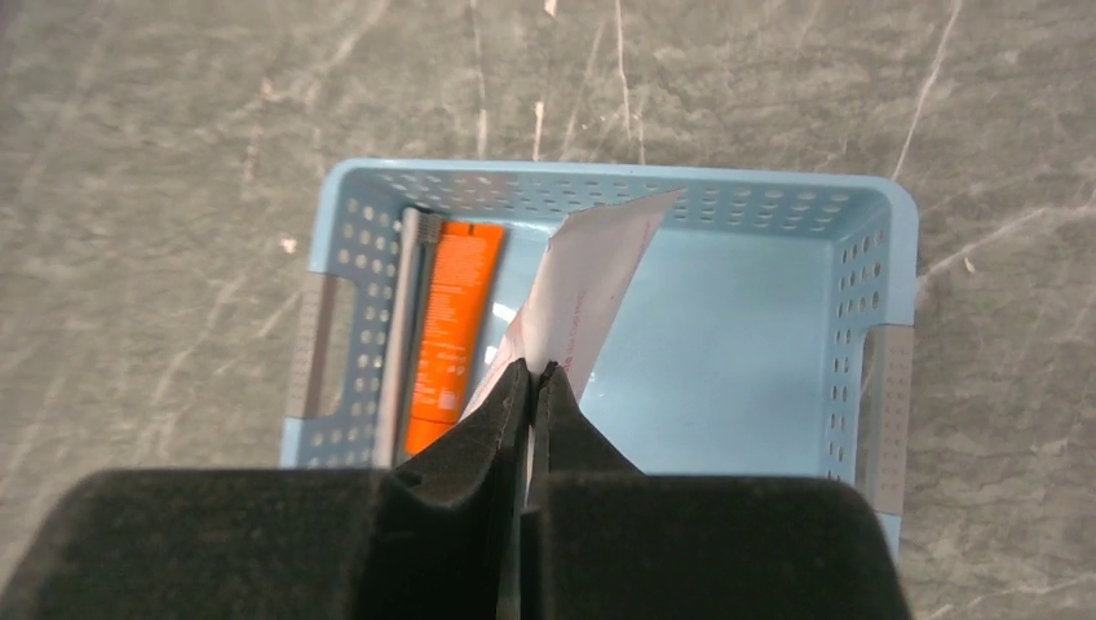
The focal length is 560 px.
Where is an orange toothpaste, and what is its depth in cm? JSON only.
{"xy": [469, 244], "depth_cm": 36.3}
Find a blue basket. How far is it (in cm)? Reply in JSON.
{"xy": [774, 280], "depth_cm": 32.9}
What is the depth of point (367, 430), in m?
0.354
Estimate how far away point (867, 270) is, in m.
0.270
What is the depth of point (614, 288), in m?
0.159
